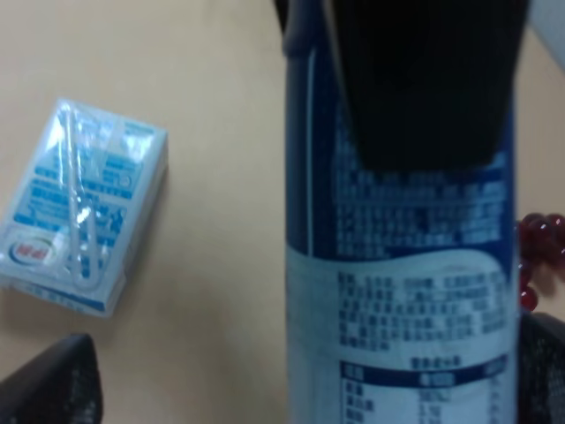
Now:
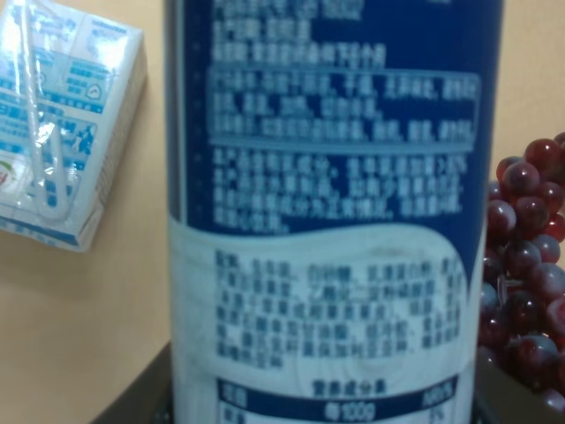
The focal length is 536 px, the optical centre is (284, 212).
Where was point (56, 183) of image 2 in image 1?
[89, 257]
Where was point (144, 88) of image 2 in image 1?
[164, 176]
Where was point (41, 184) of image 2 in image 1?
[77, 258]
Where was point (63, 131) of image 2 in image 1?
[97, 213]
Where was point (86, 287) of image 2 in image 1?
[107, 350]
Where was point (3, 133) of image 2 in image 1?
[47, 215]
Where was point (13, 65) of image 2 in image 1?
[58, 159]
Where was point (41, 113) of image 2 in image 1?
[79, 199]
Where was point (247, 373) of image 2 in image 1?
moved
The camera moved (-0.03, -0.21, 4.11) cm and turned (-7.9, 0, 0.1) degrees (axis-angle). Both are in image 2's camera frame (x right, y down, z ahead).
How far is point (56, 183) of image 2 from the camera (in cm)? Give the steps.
Match in image 1: (89, 257)
Lens distortion: small
Corrected for the turn = (89, 257) rotated by (7.9, 0, -0.1) degrees = (89, 183)
Disparity in x = 89 − 56 = 33 px
Pixels from centre = 89 − 284 = -195 px
Depth = (focal length × move right − pixels from centre × move ahead) ÷ disparity = (536 × (-0.03) − (-195) × 4.11) ÷ 33 = (-16.08 − (-801.45)) ÷ 33 = 785.37 ÷ 33 = 23.8 cm
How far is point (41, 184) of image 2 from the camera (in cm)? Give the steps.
Match in image 1: (77, 258)
Lens distortion: small
Corrected for the turn = (77, 258) rotated by (7.9, 0, -0.1) degrees = (78, 184)
Disparity in x = 78 − 41 = 37 px
Pixels from centre = 78 − 284 = -206 px
Depth = (focal length × move right − pixels from centre × move ahead) ÷ disparity = (536 × (-0.03) − (-206) × 4.11) ÷ 37 = (-16.08 − (-846.66)) ÷ 37 = 830.58 ÷ 37 = 22.4 cm
